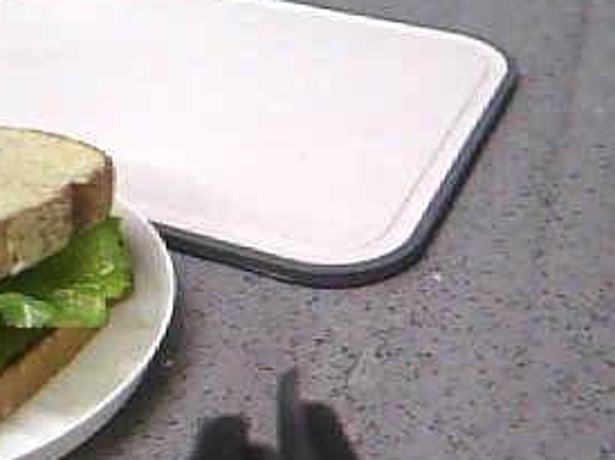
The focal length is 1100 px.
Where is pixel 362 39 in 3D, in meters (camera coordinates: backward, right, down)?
(-0.615, 0.031, -0.106)

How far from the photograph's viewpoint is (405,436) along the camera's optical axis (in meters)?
0.374

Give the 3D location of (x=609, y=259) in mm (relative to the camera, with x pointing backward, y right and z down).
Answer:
(-464, 124, 12)

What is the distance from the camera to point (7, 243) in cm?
34.8

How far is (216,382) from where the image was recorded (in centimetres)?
39.1

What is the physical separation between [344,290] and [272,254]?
0.105ft

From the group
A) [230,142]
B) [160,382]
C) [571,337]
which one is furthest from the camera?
[230,142]

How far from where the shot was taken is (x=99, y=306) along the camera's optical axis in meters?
0.372

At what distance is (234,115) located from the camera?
538 millimetres

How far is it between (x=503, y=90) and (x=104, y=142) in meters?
0.207

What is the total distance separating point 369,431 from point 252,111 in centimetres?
21.5

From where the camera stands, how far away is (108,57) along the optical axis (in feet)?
1.924

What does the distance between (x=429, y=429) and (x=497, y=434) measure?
2.2cm

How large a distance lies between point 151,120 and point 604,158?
0.217 metres

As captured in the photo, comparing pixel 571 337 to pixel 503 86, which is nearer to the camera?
pixel 571 337

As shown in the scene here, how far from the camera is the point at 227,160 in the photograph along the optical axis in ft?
1.652

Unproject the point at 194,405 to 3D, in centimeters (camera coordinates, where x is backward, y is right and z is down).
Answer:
(-38.1, -3.9, 6.0)

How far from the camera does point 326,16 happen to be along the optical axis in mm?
639

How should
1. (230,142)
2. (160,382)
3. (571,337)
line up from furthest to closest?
1. (230,142)
2. (571,337)
3. (160,382)

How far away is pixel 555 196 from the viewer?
50.3 cm

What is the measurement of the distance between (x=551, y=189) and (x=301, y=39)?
0.178 meters

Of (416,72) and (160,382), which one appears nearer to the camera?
(160,382)
